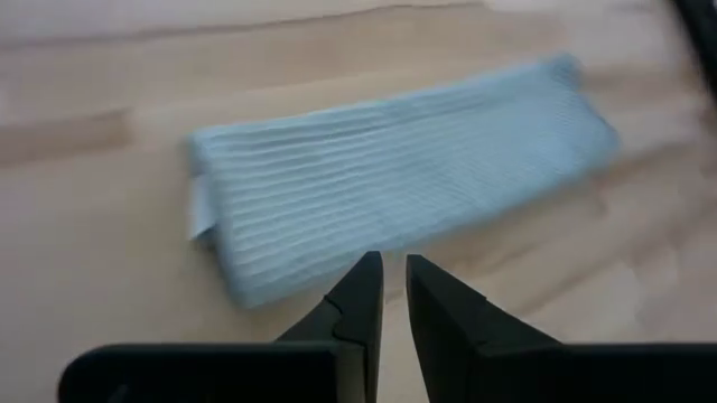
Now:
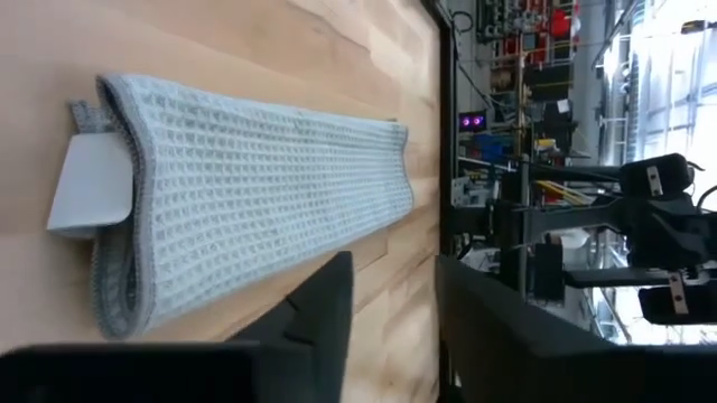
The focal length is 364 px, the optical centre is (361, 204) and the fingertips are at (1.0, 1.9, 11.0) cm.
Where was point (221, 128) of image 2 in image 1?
[290, 141]
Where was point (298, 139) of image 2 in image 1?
[392, 123]
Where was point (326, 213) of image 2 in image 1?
[451, 182]
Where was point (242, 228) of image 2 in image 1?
[335, 216]
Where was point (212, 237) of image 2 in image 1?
[298, 228]
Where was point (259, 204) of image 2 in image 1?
[352, 192]
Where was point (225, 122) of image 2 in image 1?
[293, 135]
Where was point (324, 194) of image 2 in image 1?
[445, 164]
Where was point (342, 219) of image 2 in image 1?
[479, 184]
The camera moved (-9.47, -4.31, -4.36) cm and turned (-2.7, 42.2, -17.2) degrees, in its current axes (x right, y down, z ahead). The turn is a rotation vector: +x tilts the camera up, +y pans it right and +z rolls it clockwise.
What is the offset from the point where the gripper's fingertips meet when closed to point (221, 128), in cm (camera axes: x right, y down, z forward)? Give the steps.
Match in image 1: (290, 141)
Lens distortion: small
Corrected for the turn = (290, 141) rotated by (2.7, -42.2, 17.2) degrees = (-73, -8)
Disparity in x = -73 - 221 = -294 px
Pixels from centre = -73 - 361 = -434 px
Depth = (focal length * move right - pixels from centre * move ahead) / disparity = (364 * (-9.47) - (-434) * (-4.36)) / (-294) = (-3447.08 - 1892.24) / (-294) = -5339.32 / (-294) = 18.2 cm
Right of the camera = (x - centre x) * depth / focal length = (221 - 361) * 18.2 / 364 = -7.0 cm
Down from the camera = (y - centre y) * depth / focal length = (128 - 204) * 18.2 / 364 = -3.8 cm
Offset = (right, down, depth) - fingertips = (-7.0, -3.8, 18.2) - (1.0, 1.9, 11.0) = (-8.0, -5.7, 7.2) cm
Would the fingertips close on that exact spot? no
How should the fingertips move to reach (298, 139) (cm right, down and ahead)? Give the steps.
Match in image 1: (392, 123)
Lens distortion: small
Corrected for the turn = (392, 123) rotated by (2.7, -42.2, 17.2) degrees = (123, 52)
Disparity in x = 123 - 298 = -175 px
Pixels from centre = 123 - 361 = -238 px
Depth = (focal length * move right - pixels from centre * move ahead) / disparity = (364 * (-9.47) - (-238) * (-4.36)) / (-175) = (-3447.08 - 1037.68) / (-175) = -4484.76 / (-175) = 25.6 cm
Right of the camera = (x - centre x) * depth / focal length = (298 - 361) * 25.6 / 364 = -4.4 cm
Down from the camera = (y - centre y) * depth / focal length = (139 - 204) * 25.6 / 364 = -4.6 cm
Offset = (right, down, depth) - fingertips = (-4.4, -4.6, 25.6) - (1.0, 1.9, 11.0) = (-5.4, -6.5, 14.6) cm
Would the fingertips close on that exact spot? no
